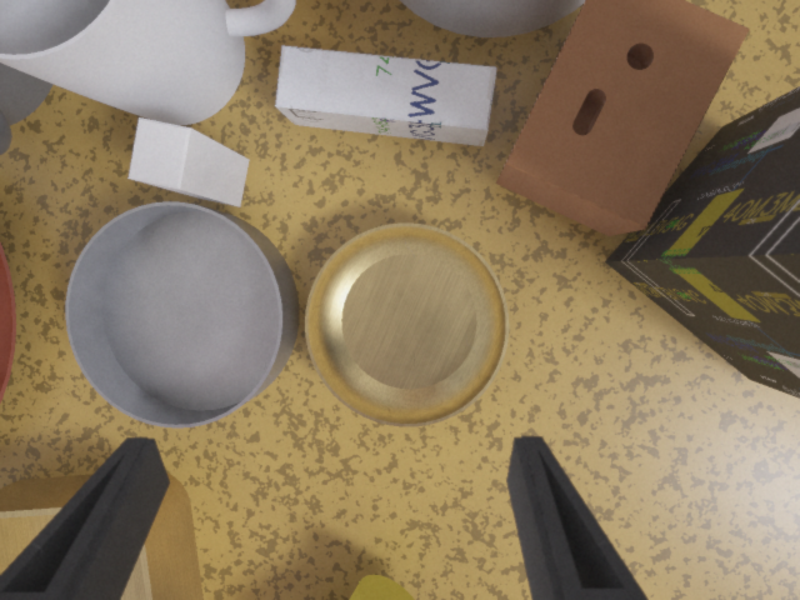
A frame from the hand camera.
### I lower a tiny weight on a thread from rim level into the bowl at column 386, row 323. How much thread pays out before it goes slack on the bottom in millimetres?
16

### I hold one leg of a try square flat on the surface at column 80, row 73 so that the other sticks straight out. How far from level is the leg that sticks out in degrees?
2

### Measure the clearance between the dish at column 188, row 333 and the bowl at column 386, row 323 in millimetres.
8

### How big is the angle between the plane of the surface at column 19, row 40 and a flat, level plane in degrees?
87

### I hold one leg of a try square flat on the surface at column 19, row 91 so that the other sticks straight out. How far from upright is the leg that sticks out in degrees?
87

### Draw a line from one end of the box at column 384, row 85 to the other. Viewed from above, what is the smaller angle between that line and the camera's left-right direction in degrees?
8

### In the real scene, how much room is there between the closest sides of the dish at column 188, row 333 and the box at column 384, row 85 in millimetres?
47

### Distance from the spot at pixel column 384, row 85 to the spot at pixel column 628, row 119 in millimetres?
88

